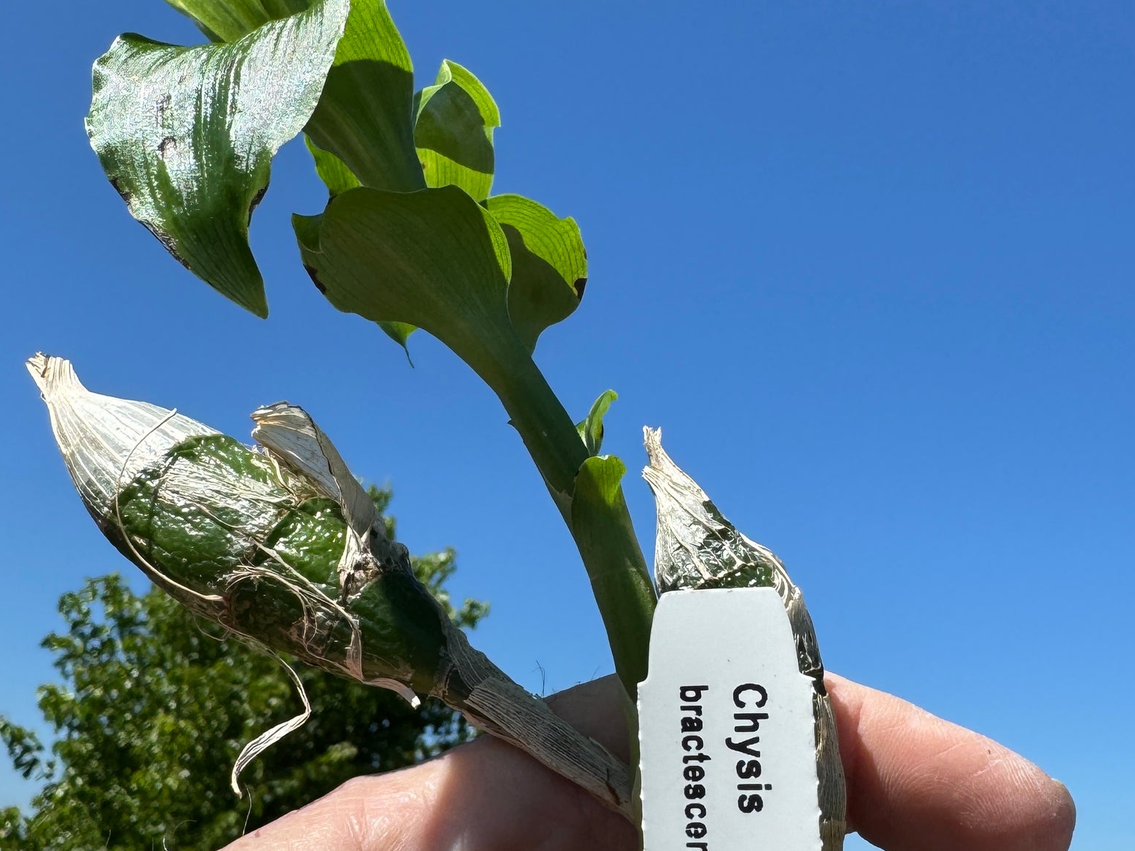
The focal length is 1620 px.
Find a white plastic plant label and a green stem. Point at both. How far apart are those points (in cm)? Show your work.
White plastic plant label: at (733, 827), depth ≈ 20.5 cm
Green stem: at (586, 514), depth ≈ 21.4 cm
Gap in the image plane ≈ 4.4 cm
Depth gap = 21.4 - 20.5 = 0.9 cm
Straight-line distance = sqrt(gap in the image plane^2 + depth gap^2) = sqrt(4.4^2 + 0.9^2) = 4.5 cm
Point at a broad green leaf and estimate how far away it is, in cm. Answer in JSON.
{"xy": [211, 134], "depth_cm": 18.2}
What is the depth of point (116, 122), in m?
0.188
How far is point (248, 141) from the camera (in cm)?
18.0
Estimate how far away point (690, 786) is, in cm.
20.6
